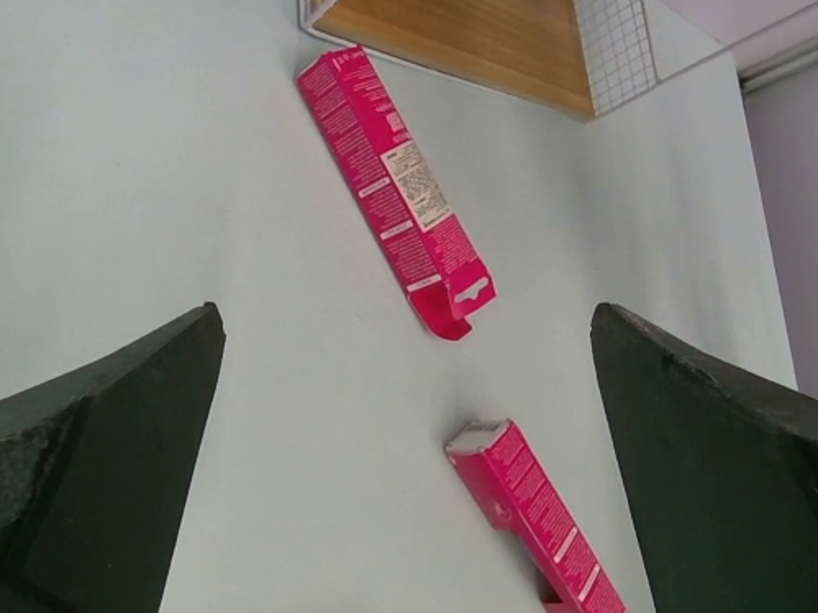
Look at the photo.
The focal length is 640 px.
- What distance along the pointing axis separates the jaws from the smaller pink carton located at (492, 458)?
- ~6.3 centimeters
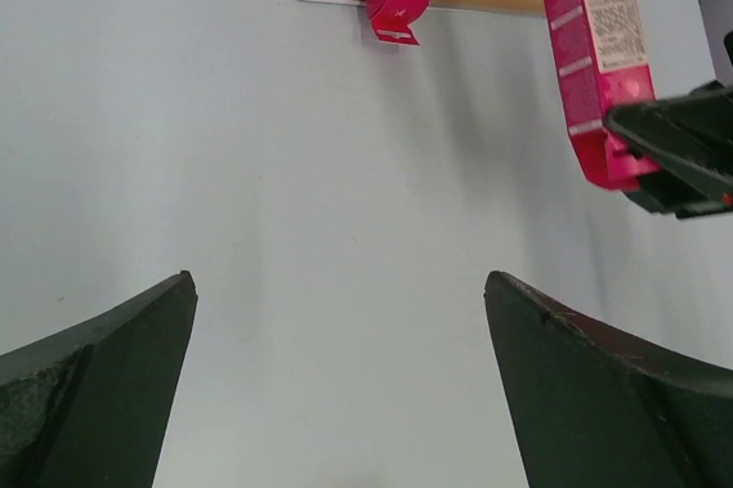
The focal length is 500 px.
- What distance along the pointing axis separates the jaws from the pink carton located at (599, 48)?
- ~18.4 centimeters
